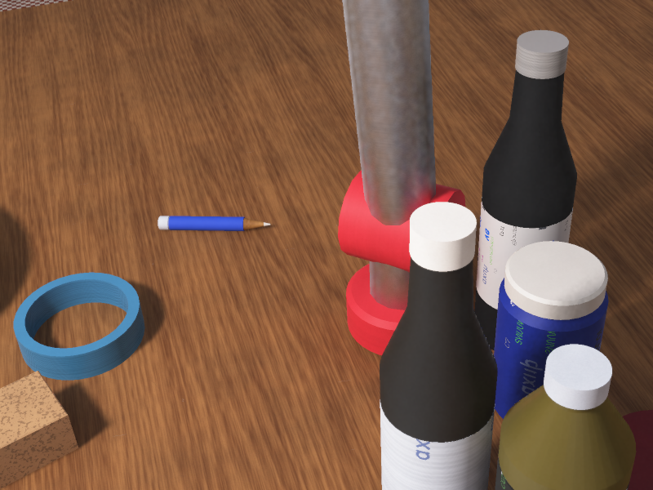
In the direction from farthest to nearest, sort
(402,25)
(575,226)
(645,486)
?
(575,226) → (645,486) → (402,25)

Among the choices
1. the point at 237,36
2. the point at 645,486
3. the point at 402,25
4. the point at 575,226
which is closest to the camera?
the point at 402,25

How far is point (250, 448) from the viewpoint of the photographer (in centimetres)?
62.8

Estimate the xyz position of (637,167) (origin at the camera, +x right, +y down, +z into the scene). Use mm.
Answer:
(282, -70, 862)

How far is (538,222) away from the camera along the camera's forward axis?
609 millimetres

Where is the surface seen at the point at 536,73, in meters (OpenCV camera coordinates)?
(0.124, -0.101, 0.562)

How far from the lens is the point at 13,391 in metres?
0.632

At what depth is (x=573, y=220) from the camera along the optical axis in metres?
0.805

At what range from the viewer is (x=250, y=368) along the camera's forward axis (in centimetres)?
68.6

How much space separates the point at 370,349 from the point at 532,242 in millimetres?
145

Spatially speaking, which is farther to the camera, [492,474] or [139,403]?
[139,403]

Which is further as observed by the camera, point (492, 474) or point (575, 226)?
point (575, 226)

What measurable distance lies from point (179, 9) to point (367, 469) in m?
0.749

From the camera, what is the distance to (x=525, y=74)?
0.566 meters

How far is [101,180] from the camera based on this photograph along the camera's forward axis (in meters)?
0.888

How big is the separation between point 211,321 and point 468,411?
305 mm

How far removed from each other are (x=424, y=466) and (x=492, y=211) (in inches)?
7.75

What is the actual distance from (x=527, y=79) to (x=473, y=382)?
0.201m

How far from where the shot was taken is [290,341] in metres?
0.706

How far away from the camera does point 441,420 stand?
0.468 meters

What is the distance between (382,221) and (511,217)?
0.084 meters

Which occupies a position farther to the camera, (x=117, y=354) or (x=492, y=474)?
(x=117, y=354)

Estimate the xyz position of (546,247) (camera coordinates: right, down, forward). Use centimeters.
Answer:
(13.6, 0.2, 59.1)
